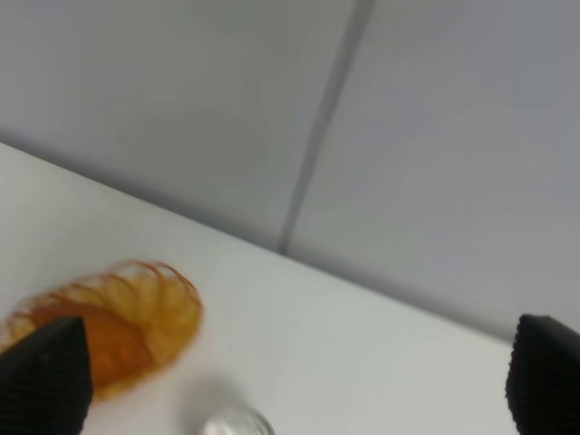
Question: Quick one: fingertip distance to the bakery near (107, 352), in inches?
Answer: 16.3 in

